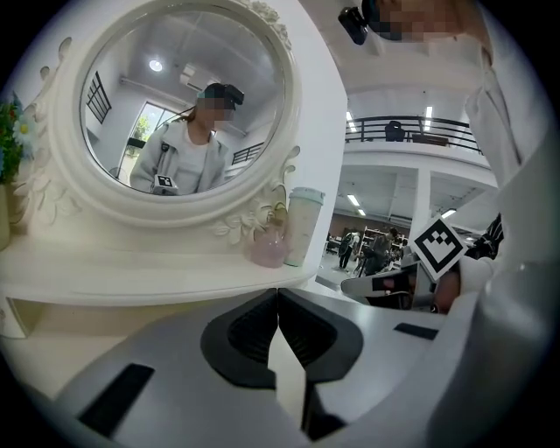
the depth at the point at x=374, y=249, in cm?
212.3 centimeters

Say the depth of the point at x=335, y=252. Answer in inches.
172.8 inches

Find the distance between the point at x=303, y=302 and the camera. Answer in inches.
3.1 inches

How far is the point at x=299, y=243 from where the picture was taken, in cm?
30.2 centimeters

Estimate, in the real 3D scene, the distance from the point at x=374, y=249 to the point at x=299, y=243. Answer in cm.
255.6 centimeters

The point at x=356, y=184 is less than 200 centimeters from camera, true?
no

